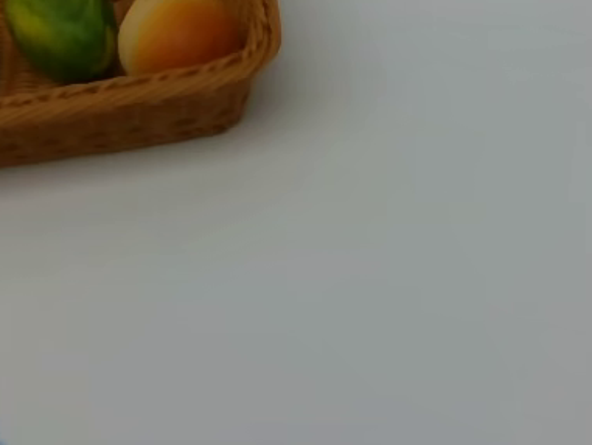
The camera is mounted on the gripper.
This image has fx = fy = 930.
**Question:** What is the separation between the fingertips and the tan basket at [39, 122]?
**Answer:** 0.404 m

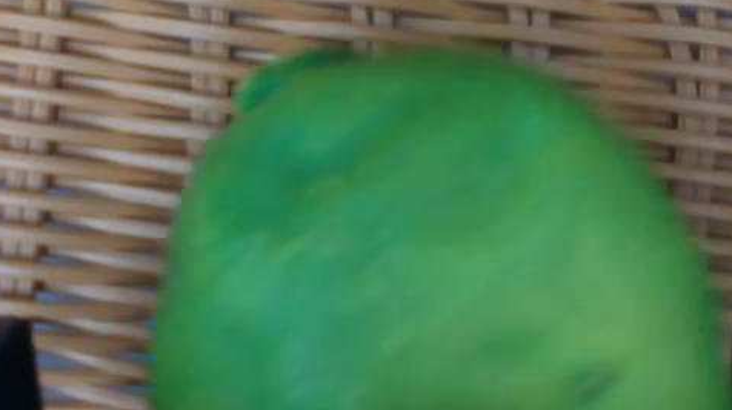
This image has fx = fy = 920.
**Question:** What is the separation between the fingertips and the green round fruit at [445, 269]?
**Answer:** 0.031 m

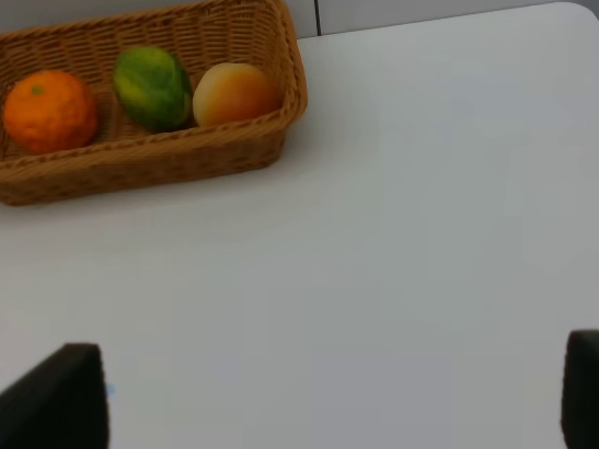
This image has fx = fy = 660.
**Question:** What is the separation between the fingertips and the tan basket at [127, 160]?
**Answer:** 0.407 m

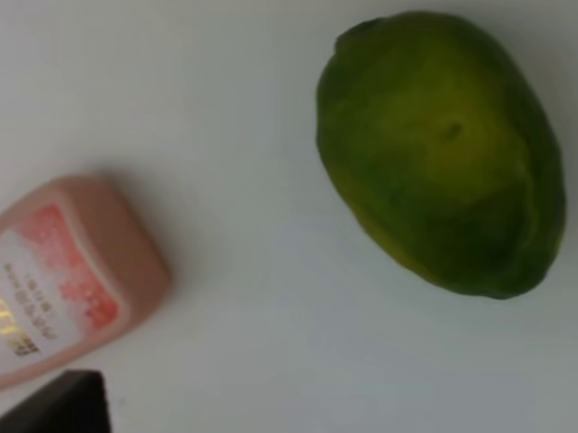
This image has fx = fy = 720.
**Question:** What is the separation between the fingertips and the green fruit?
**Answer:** 0.082 m

